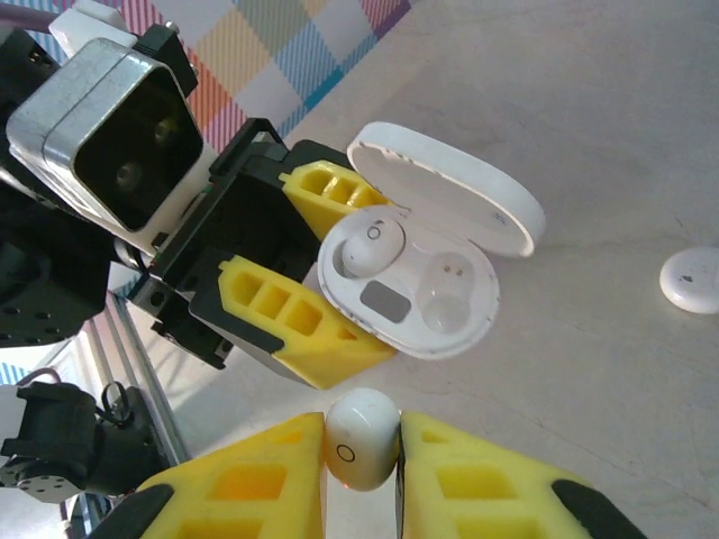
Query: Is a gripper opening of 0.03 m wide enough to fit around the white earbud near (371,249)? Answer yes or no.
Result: Yes
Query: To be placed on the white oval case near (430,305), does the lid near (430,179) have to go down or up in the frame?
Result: Down
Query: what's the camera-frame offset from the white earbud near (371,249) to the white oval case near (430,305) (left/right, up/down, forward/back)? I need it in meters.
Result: 0.017 m right / 0.017 m down / 0.008 m back
